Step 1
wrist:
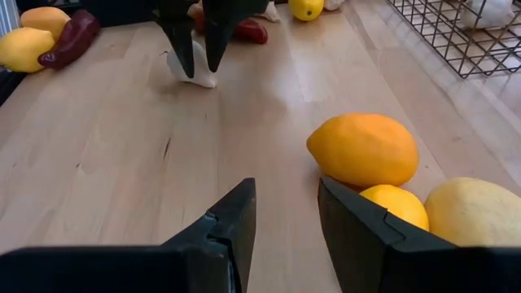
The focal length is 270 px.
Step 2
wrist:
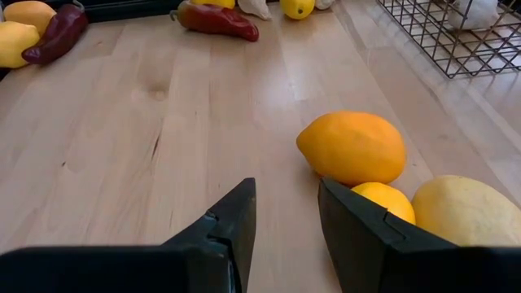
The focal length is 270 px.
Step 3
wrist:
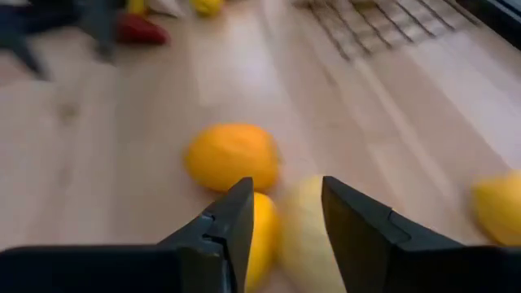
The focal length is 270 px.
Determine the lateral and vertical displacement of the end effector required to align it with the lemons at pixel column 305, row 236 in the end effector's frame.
Right 0.02m, then down 0.05m.

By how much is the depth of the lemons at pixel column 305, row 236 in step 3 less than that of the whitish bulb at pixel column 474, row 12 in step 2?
0.17m.

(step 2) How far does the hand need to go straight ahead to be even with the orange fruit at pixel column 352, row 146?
0.08m.

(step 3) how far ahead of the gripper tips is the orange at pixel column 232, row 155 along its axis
0.08m.

